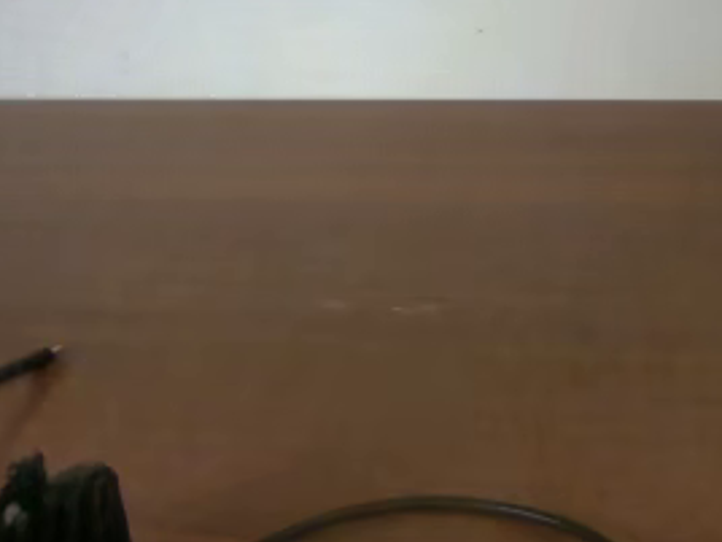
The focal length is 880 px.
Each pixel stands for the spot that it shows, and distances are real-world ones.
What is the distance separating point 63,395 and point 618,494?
0.240m

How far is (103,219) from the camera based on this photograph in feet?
1.780

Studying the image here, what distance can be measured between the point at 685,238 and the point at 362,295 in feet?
0.556

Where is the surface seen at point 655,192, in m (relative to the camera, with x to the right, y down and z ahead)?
(0.170, -0.044, 0.483)

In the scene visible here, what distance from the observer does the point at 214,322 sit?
1.442 ft

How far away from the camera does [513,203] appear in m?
0.493

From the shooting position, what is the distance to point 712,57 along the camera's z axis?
0.561 meters

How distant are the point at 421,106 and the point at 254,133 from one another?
0.381ft

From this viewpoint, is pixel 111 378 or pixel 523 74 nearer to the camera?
pixel 111 378

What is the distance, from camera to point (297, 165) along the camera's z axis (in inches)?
22.41

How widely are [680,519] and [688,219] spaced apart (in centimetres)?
20.5

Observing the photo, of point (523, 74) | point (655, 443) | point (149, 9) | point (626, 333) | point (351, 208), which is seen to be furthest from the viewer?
point (149, 9)

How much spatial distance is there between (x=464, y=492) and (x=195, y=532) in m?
0.095

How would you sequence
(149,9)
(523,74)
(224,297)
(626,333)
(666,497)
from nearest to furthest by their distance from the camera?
(666,497) → (626,333) → (224,297) → (523,74) → (149,9)

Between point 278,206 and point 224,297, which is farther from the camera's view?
point 278,206

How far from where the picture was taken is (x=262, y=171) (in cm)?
57.2

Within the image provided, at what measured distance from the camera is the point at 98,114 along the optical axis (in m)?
0.682

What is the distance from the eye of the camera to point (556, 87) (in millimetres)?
605

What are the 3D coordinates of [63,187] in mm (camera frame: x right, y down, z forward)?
(-177, -53, 584)

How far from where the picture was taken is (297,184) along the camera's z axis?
548 mm

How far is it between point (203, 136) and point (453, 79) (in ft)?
0.579

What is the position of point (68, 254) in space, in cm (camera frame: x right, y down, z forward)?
(-15.2, -1.0, 51.4)

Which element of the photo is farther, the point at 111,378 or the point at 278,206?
the point at 278,206
